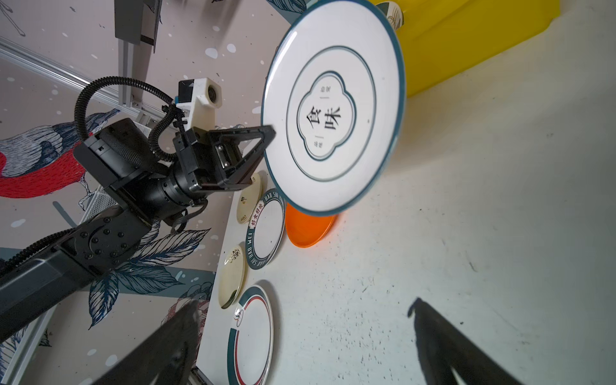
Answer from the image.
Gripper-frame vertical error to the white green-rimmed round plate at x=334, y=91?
3.0 inches up
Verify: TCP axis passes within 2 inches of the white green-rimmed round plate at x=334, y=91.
no
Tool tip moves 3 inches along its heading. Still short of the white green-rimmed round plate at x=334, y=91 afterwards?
yes
